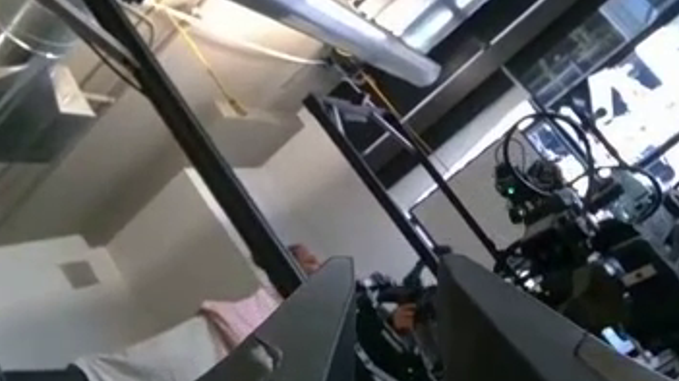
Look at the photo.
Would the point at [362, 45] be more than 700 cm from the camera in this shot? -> no
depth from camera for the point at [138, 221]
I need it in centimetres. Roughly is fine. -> 470 cm or so.
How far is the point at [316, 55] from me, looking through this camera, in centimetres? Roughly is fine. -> Depth: 430 cm.
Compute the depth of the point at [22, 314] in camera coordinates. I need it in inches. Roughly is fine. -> That's 157 in.
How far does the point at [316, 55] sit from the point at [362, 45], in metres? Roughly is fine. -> My estimate is 0.82 m.
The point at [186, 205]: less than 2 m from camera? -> no
